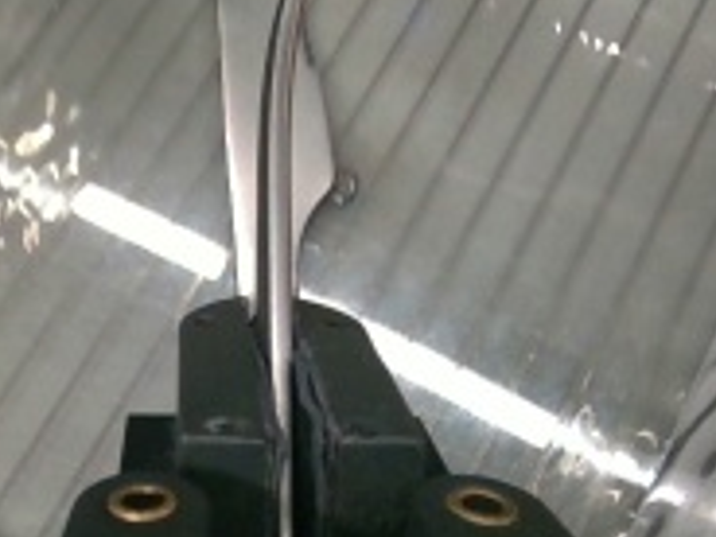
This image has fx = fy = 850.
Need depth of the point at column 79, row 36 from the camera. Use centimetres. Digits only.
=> 17.6
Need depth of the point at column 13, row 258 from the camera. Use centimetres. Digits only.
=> 15.9
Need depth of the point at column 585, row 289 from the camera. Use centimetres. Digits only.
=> 17.4
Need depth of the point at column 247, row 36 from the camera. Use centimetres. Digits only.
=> 17.9
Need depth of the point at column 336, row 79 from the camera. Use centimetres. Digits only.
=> 18.0
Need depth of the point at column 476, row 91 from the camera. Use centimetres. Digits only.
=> 18.4
